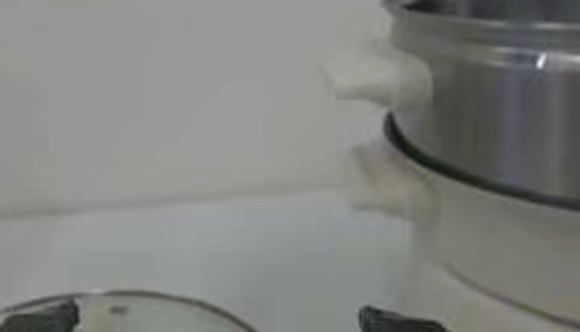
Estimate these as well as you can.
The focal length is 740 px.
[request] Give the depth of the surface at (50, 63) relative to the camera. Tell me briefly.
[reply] Roughly 68.2 centimetres.
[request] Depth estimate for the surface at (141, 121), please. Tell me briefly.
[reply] Looks like 70.8 centimetres.
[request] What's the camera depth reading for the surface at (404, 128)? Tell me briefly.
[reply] Somewhere near 39.5 centimetres.
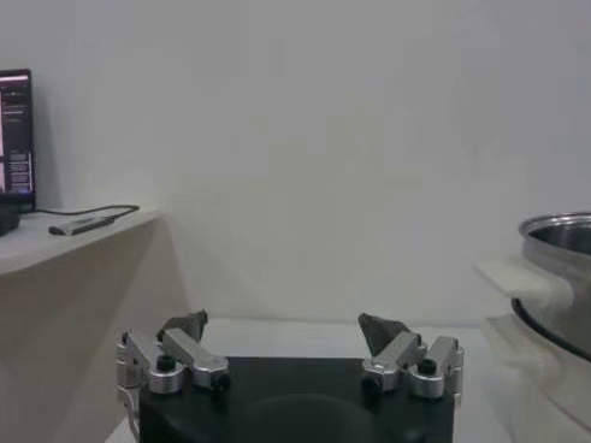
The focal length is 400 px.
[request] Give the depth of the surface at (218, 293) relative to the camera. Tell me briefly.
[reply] Roughly 72.2 centimetres.
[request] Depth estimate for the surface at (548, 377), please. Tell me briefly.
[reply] Looks like 32.6 centimetres.
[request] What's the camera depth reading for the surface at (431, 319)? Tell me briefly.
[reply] Somewhere near 67.7 centimetres.
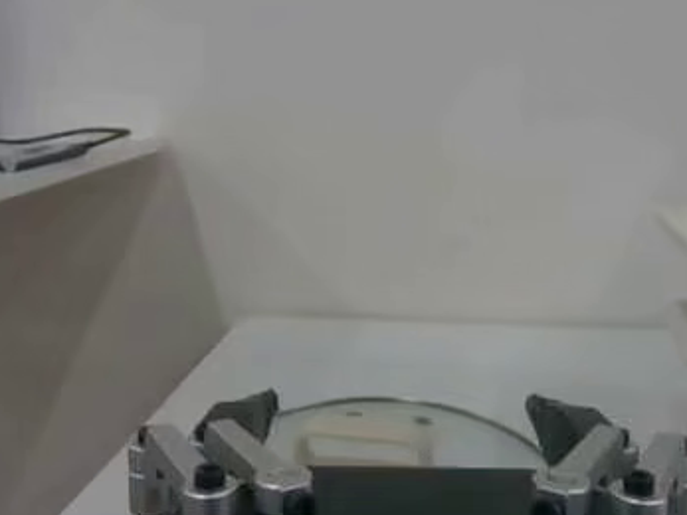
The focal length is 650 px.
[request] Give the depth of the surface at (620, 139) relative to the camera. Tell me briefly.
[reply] Roughly 62.6 centimetres.
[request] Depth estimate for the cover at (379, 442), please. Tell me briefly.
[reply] Looks like 38.8 centimetres.
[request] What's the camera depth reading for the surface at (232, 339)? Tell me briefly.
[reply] Somewhere near 69.6 centimetres.
